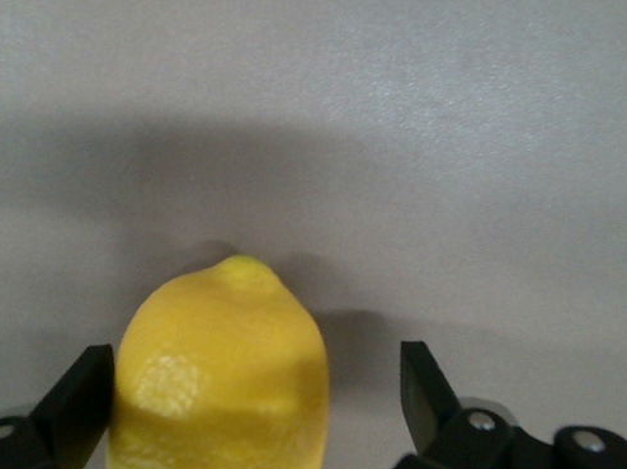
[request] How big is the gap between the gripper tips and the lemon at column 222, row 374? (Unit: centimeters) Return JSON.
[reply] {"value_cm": 4.3}
